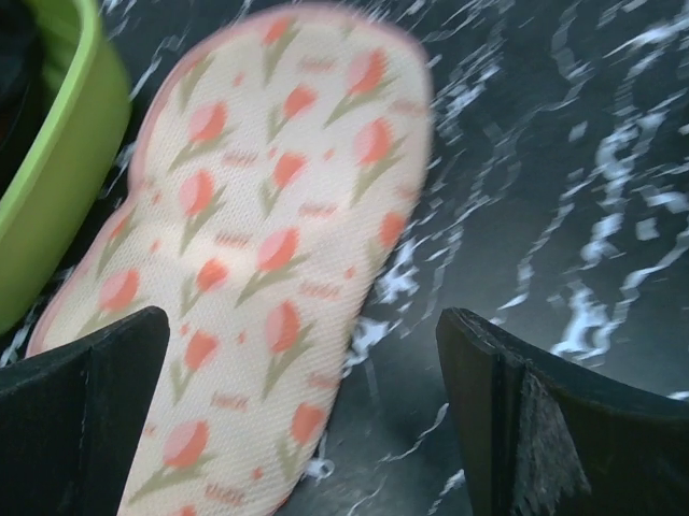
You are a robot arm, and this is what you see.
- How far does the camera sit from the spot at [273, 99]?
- 29.1 centimetres
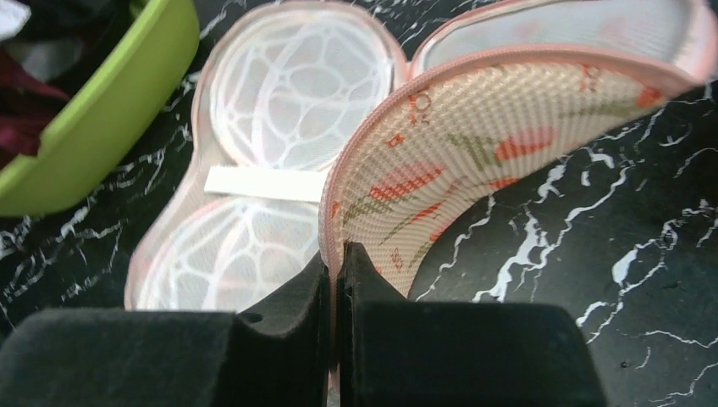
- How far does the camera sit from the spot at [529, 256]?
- 24.7 centimetres
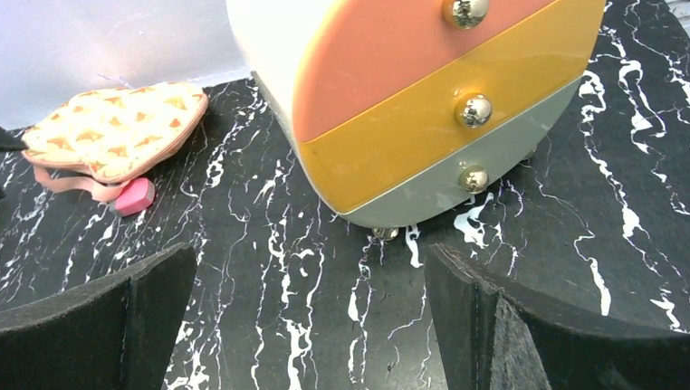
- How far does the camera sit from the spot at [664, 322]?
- 28.3 centimetres
